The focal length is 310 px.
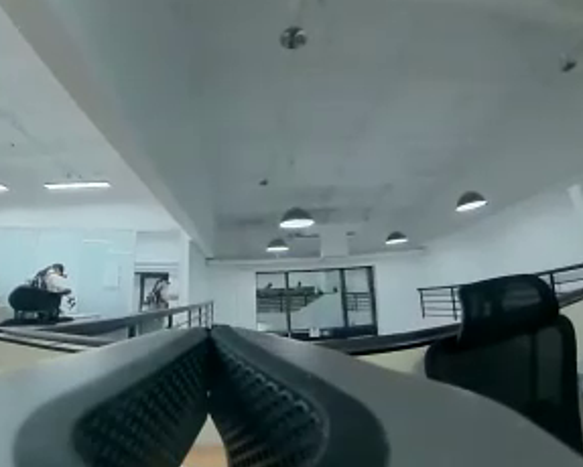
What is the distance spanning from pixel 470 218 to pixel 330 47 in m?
4.894

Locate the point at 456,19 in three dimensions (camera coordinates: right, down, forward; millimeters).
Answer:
(1810, -2064, 2638)

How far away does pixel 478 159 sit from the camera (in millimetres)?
5598

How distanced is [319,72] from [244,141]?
64.81 inches

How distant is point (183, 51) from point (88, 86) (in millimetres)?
1970

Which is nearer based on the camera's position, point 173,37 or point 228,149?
point 173,37

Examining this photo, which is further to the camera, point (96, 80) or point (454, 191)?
point (454, 191)

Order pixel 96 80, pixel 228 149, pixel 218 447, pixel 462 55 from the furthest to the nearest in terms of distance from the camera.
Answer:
pixel 228 149 → pixel 462 55 → pixel 96 80 → pixel 218 447

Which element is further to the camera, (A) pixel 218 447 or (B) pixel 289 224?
(B) pixel 289 224

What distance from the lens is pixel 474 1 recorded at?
240.8cm

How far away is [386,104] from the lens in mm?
3980

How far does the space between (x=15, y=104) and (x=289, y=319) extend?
22.134 ft

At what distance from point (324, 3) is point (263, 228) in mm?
5269

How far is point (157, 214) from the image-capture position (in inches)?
208.02

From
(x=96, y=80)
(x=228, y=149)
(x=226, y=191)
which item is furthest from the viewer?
(x=226, y=191)

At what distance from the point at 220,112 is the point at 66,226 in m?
3.766

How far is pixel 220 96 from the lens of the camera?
133.20 inches

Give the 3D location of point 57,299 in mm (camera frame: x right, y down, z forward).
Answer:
(-1136, 380, 1260)

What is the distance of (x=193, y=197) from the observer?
13.037 feet

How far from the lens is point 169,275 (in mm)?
5222

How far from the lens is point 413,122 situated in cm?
445.6

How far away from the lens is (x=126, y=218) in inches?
201.49

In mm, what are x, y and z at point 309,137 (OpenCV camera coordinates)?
(309, -1435, 4538)
